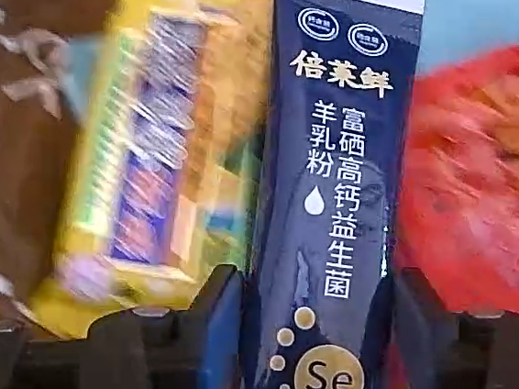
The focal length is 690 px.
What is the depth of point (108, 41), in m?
0.191
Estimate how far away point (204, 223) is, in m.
0.174
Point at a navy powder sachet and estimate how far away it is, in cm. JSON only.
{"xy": [334, 184], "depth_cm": 15.6}
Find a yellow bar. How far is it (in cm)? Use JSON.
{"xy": [165, 149], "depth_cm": 17.9}
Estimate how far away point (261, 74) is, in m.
0.190
